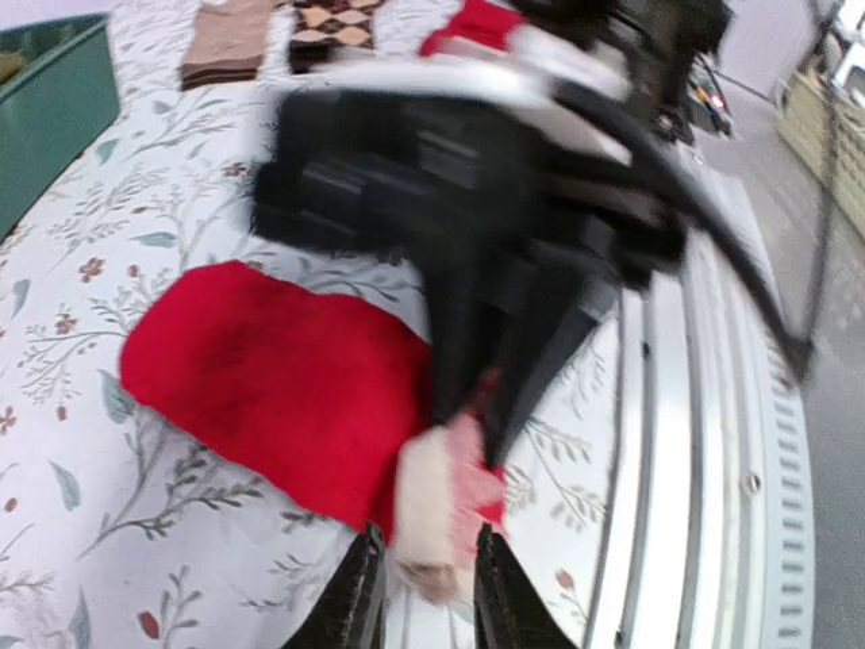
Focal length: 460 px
fingertip-to-dark green divided bin located at 61,102 distance:
335 mm
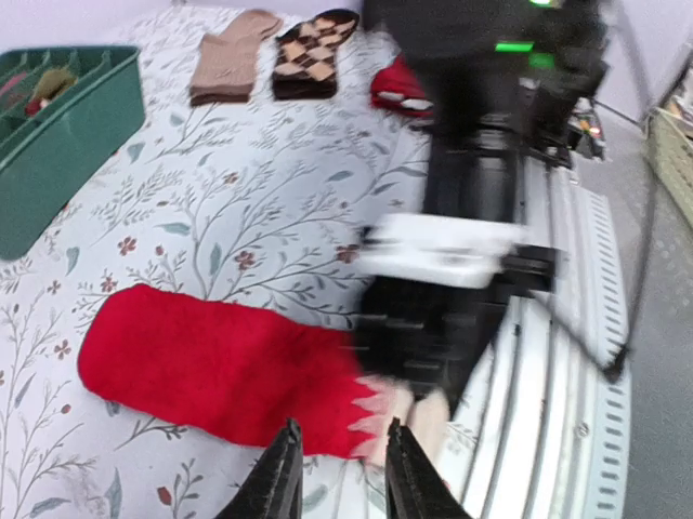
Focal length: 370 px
fingertip-to-dark green divided bin located at 51,150 distance:
298 mm
